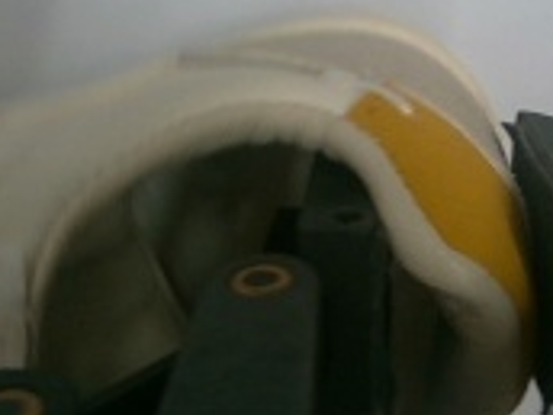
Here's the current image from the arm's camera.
depth of the spot at pixel (245, 365) (centimeters) = 6.4
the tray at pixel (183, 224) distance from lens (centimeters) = not in frame
cream shoe pixel = (184, 230)
